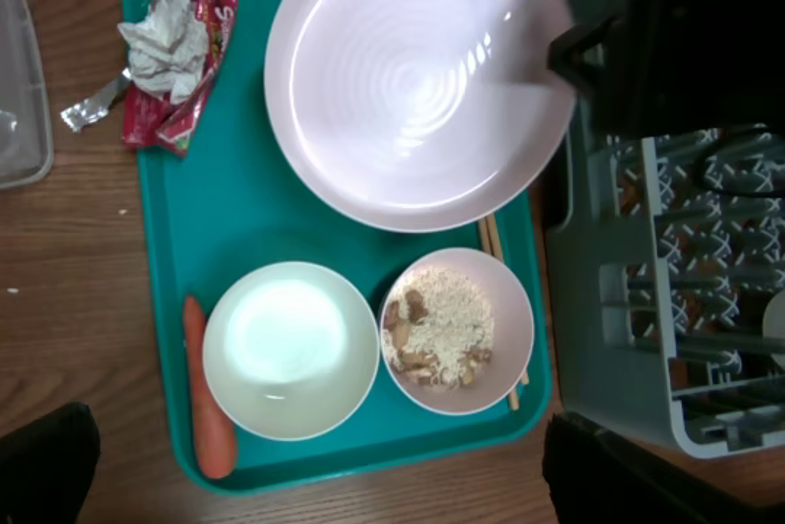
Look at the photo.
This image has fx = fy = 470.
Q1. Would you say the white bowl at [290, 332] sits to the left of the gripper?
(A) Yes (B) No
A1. (A) Yes

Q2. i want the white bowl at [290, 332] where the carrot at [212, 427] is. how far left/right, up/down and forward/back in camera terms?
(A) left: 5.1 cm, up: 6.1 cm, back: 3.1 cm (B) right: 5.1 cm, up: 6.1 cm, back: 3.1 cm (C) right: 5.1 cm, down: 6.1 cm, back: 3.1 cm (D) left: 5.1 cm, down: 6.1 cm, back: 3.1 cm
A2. (D) left: 5.1 cm, down: 6.1 cm, back: 3.1 cm

